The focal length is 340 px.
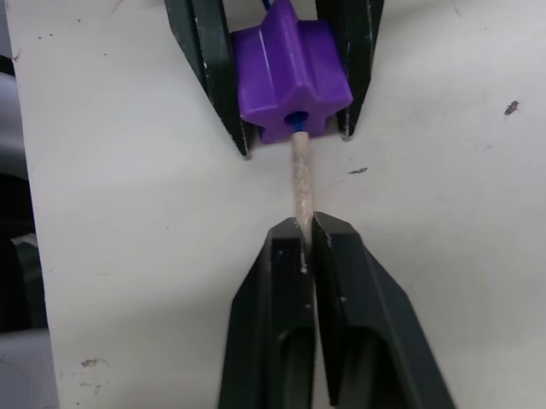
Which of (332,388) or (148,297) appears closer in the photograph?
(332,388)

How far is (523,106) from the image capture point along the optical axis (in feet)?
0.36

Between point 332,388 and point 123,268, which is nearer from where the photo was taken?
point 332,388

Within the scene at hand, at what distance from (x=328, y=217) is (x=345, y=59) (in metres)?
0.04

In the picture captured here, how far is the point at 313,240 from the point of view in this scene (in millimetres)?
87

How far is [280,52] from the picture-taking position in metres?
0.09

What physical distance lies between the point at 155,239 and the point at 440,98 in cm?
10.5

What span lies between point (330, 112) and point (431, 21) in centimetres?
5.9

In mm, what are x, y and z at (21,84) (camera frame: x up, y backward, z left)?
(44, -125, 95)

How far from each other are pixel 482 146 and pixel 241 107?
7.9 centimetres

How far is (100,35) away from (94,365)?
119 millimetres

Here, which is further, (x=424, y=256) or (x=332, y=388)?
(x=424, y=256)

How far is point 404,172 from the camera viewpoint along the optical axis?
107mm

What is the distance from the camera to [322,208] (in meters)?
0.10

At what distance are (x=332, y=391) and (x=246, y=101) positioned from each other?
7.5cm

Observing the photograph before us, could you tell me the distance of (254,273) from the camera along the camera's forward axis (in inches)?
2.88

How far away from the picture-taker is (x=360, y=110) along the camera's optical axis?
10.2cm

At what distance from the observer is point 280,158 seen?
11.3cm

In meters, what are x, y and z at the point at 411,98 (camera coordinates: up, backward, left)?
(0.035, -0.112, -0.047)

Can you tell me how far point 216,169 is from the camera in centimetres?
11.2

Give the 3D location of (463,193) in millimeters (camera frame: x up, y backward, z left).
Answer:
(3, -104, -60)
